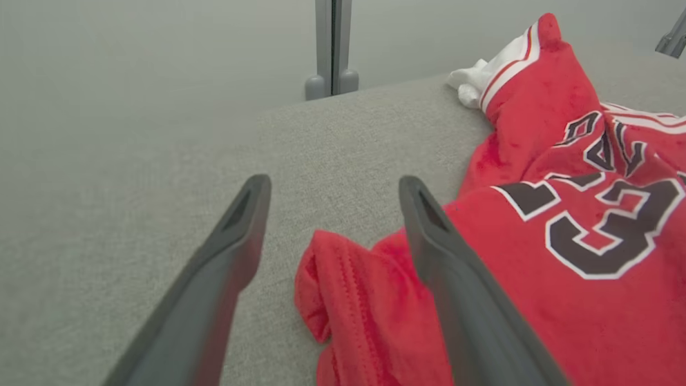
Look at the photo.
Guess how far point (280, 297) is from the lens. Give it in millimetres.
about 183 mm
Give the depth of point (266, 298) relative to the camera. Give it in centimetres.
about 18.3 cm
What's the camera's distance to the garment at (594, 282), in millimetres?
about 164 mm
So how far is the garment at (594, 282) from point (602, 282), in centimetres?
about 0.3 cm
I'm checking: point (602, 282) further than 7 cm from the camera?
yes
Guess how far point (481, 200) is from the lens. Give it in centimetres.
about 19.3 cm
